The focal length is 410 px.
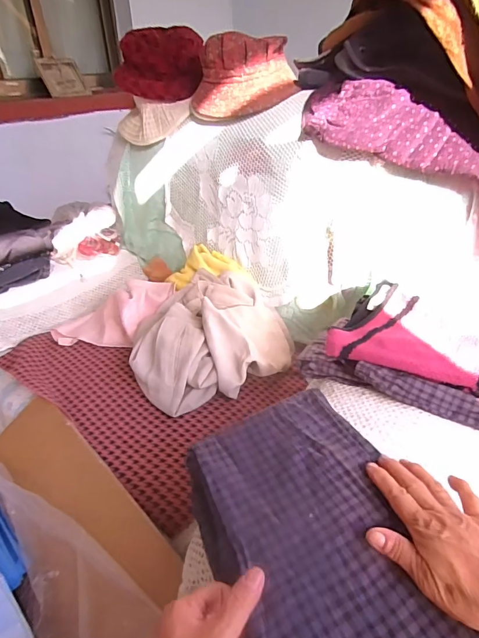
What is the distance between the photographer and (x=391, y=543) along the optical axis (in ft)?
1.19

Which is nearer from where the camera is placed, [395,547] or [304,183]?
[395,547]

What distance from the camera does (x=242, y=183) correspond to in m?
0.91

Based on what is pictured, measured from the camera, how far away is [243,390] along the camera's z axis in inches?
31.34

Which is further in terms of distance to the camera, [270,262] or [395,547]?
[270,262]

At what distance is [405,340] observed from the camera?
587 millimetres

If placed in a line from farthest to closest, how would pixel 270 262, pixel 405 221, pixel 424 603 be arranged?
pixel 270 262, pixel 405 221, pixel 424 603

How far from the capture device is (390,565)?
36.3 cm

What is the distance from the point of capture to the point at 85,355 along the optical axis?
89.2cm

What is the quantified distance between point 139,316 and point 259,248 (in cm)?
30.8

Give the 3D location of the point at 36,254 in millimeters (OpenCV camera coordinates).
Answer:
(-511, -162, 1043)

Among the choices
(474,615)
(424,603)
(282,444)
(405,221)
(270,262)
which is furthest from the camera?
(270,262)

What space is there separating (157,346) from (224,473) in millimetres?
387

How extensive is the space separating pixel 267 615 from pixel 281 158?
0.75m

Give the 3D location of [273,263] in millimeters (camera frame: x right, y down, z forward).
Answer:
(75, -122, 907)

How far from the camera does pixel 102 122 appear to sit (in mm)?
2258

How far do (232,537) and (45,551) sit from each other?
0.33 metres

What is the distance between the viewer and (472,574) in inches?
12.60

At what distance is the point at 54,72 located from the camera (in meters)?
2.14

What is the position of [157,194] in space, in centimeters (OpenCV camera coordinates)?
(-21.8, -33.0, 109.5)

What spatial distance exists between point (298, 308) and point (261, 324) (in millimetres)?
89

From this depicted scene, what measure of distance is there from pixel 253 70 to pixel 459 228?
0.52 metres

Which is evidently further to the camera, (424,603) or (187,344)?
(187,344)
